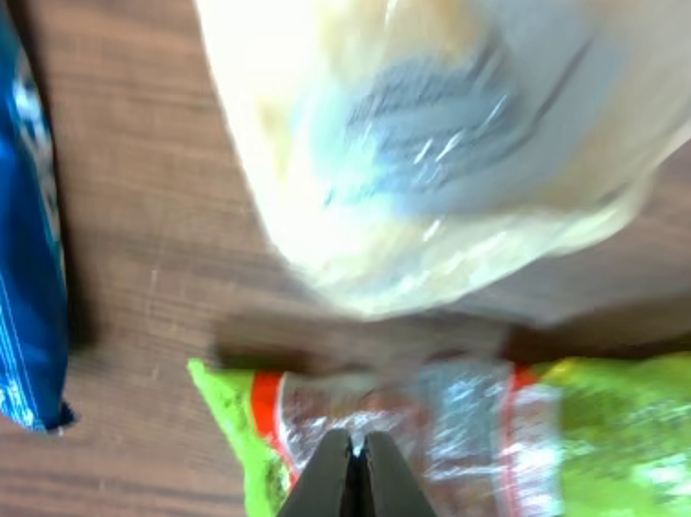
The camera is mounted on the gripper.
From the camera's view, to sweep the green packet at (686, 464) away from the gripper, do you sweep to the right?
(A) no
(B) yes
B
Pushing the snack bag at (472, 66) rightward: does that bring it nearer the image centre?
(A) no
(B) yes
A
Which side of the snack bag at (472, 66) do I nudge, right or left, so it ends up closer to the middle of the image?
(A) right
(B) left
A
